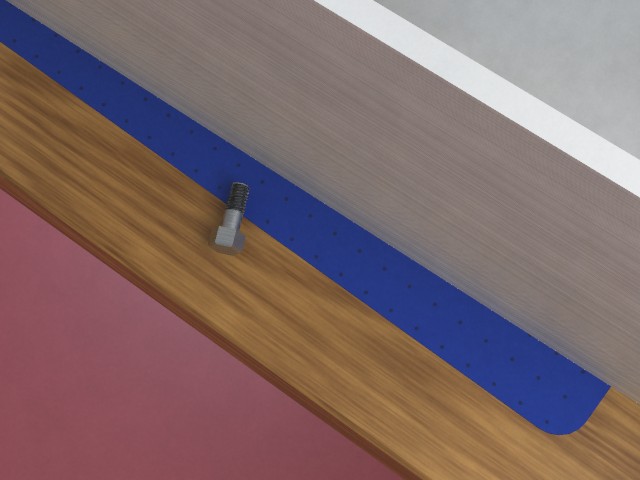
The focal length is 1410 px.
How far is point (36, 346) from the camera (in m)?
1.298
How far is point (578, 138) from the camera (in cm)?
41.1
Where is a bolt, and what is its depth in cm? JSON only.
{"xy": [231, 223], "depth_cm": 57.4}
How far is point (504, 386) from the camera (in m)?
0.561
